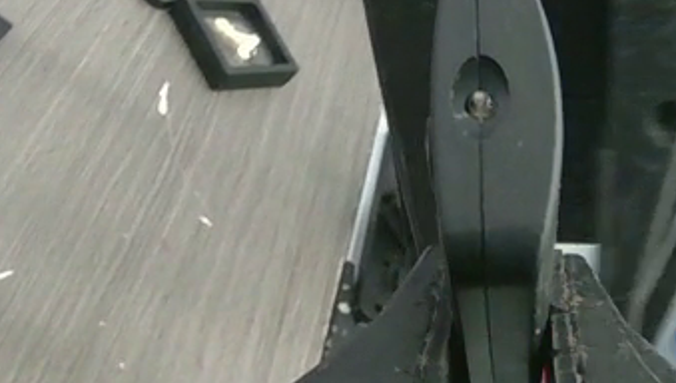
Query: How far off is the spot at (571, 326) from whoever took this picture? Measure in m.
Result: Depth: 0.100 metres.
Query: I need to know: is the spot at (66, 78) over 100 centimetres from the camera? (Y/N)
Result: N
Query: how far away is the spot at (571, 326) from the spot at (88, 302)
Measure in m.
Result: 0.404 metres or so.
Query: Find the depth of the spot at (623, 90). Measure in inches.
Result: The camera is 6.8 inches from the spot at (623, 90).
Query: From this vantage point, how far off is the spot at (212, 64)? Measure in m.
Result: 0.612 metres.
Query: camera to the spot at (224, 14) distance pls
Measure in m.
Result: Its depth is about 0.641 metres.
